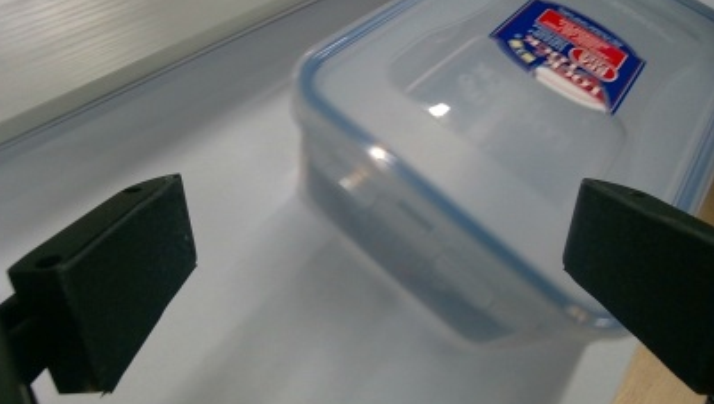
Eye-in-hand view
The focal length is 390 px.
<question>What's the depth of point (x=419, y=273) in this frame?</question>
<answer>Point (x=419, y=273) sits about 16.7 centimetres away.</answer>
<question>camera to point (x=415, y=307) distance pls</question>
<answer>Maybe 16.2 centimetres.</answer>
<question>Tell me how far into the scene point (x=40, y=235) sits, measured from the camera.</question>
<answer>It's roughly 14.9 centimetres from the lens.</answer>
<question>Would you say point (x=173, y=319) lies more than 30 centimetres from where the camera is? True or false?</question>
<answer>false</answer>
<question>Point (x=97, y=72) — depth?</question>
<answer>Its depth is about 17.4 centimetres.</answer>
